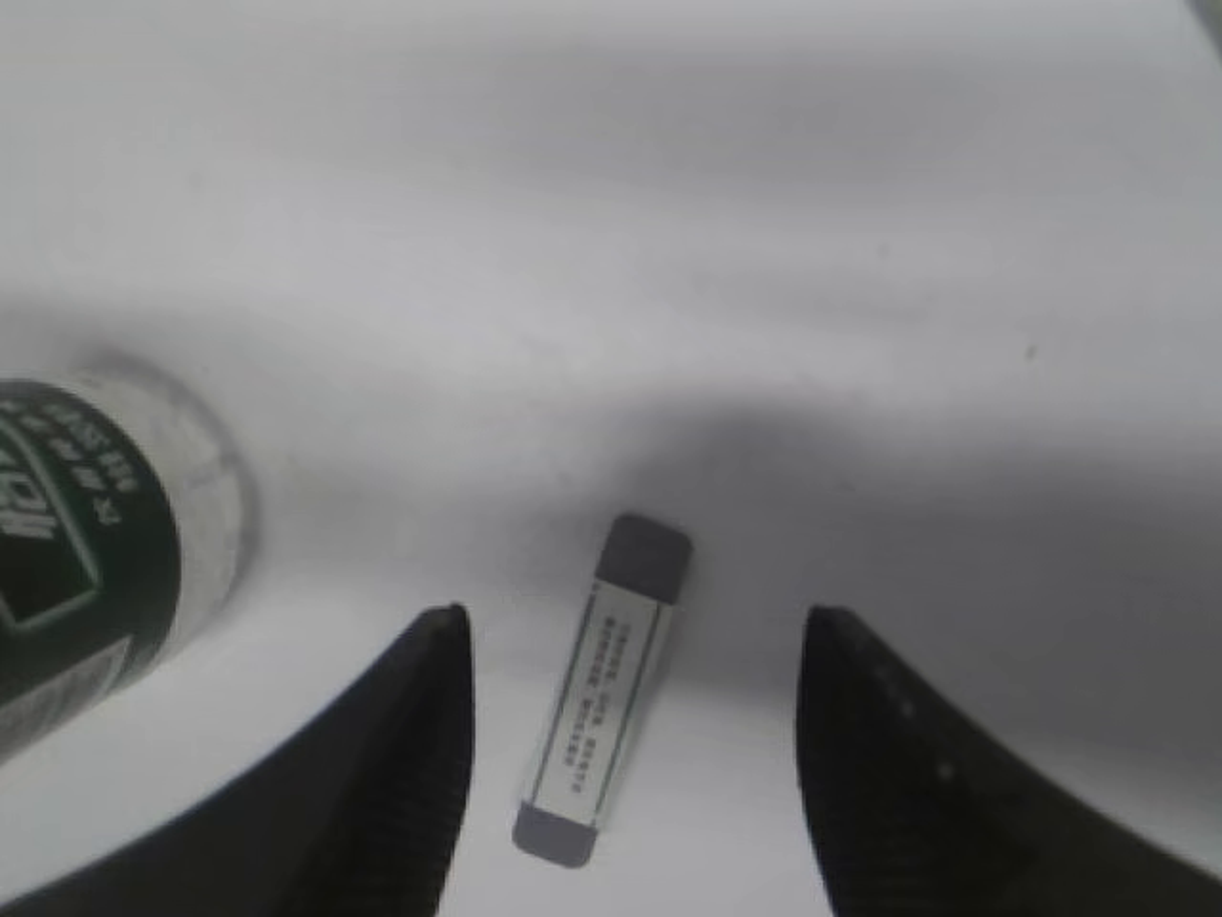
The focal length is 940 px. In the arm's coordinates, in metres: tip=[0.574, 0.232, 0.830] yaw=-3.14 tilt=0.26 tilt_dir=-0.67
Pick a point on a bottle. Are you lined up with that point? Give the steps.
Bottle: at (125, 495)
Spot straight below the gripper: (681, 571)
Offset right in the picture ≈ -0.079 m
Offset up in the picture ≈ 0.019 m
Picture right, in the arm's axes = (cos(yaw), sin(yaw)) = (cos(-3.14), sin(-3.14)) = (-1.000, -0.002)
Picture up, in the arm's axes = (-sin(yaw), cos(yaw)) = (0.002, -1.000)
Move = offset right × picture right + offset up × picture up = -0.079 × (-1.000, -0.002) + 0.019 × (0.002, -1.000) = (0.079, -0.019) m
Goal = tip + move = (0.574, 0.232) + (0.079, -0.019) = (0.653, 0.213) m
Distance to move = √(0.079² + (-0.019)²) = 0.081 m
Lined up (within 0.02 m)? 0.081 ≥ 0.02, so no
